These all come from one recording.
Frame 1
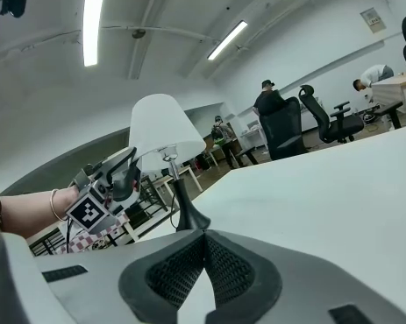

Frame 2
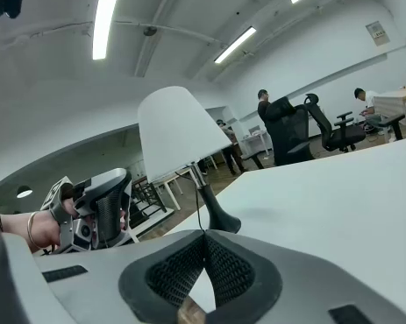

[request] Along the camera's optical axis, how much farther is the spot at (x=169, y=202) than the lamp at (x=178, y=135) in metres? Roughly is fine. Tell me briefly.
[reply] by 3.3 m
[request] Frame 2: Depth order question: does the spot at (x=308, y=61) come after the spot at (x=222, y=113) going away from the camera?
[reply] no
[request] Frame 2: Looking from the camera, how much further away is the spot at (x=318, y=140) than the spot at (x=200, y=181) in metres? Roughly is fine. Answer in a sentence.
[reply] Depth difference is 2.4 m.
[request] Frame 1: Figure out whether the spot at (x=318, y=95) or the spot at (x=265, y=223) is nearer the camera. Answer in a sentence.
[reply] That's the spot at (x=265, y=223).
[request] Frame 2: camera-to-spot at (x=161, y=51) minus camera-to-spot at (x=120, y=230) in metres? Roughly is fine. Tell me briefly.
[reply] 2.3 m farther.
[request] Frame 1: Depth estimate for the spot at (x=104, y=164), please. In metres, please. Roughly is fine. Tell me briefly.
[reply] 0.2 m.
